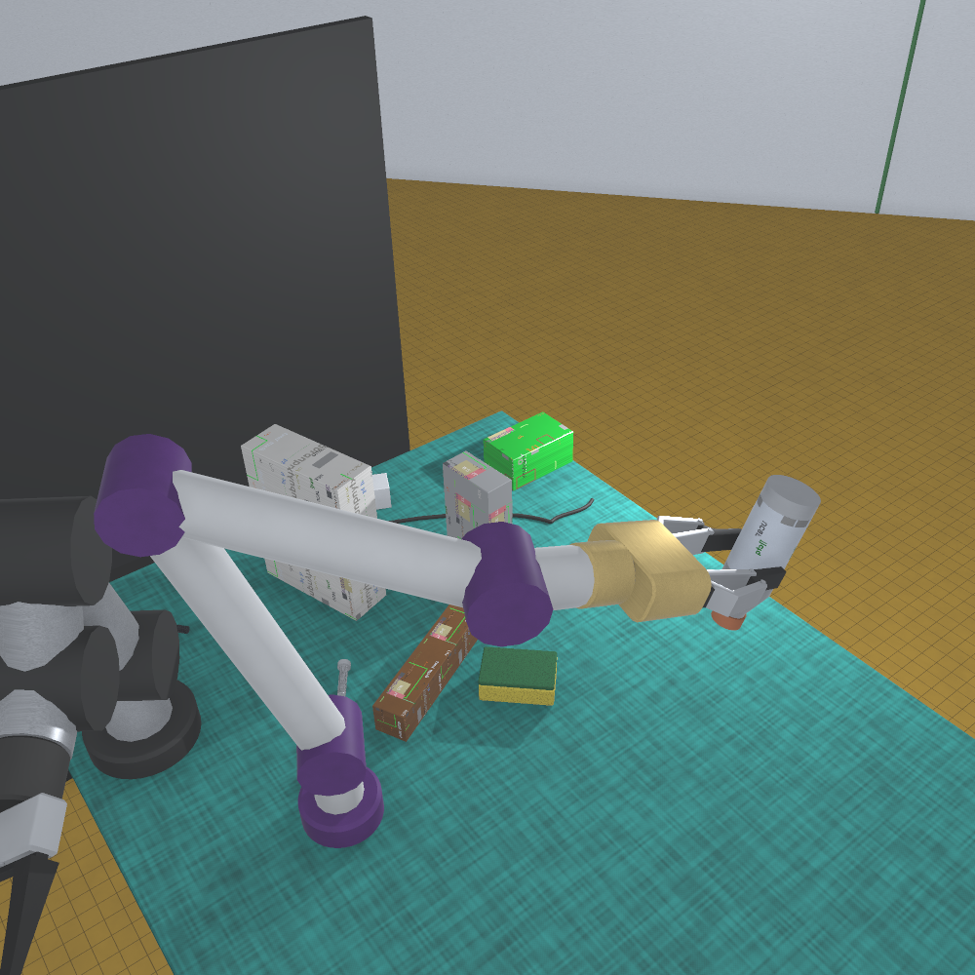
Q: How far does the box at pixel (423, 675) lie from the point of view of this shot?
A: Roughly 1.141 m.
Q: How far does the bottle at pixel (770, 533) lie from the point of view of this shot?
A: Roughly 0.881 m.
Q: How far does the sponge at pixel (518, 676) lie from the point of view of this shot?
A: Roughly 1.148 m.
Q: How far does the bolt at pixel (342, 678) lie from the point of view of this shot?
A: Roughly 1.180 m.
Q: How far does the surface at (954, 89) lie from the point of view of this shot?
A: Roughly 3.565 m.
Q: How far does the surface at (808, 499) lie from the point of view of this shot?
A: Roughly 0.876 m.
